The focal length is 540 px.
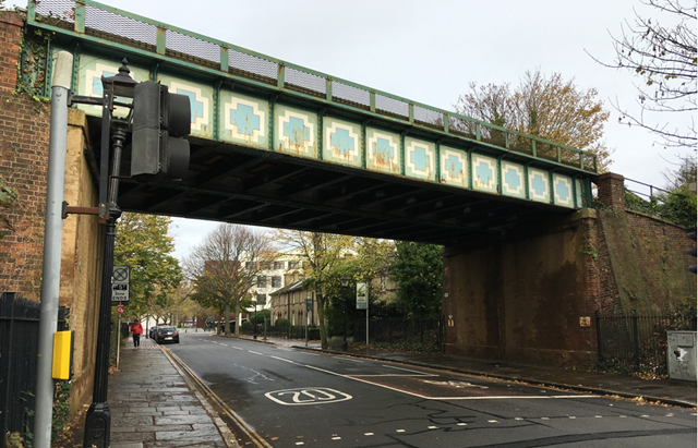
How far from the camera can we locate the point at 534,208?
67.4 ft

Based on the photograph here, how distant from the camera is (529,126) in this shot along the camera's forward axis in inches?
1363

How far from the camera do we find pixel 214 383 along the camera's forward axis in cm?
1631

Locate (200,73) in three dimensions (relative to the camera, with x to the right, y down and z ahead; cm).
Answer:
(-344, -348, 1238)

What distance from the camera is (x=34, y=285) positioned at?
888 cm

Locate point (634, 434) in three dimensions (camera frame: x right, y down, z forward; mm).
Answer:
(4467, 3297, 8383)

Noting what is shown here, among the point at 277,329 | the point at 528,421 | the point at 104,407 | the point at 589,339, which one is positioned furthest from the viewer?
the point at 277,329

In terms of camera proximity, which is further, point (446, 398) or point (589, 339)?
point (589, 339)

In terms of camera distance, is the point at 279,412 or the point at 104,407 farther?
the point at 279,412

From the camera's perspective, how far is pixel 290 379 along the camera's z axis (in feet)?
53.5

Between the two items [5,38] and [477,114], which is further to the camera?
[477,114]

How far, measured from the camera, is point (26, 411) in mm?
6441

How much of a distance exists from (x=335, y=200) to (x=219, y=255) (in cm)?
4448

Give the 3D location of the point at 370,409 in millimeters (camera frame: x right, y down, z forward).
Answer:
(432, 3765, 10867)

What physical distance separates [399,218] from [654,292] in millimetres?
10420

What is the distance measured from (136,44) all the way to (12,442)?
836 centimetres

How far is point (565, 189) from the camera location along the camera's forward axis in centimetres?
2025

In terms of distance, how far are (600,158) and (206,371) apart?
28662 millimetres

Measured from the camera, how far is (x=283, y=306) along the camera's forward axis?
2906 inches

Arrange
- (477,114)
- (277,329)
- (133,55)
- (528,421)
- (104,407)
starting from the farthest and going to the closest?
(277,329) > (477,114) > (133,55) > (528,421) > (104,407)

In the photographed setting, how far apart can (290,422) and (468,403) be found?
13.1 ft

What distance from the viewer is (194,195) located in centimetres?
1766

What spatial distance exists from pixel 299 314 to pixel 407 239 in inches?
1582
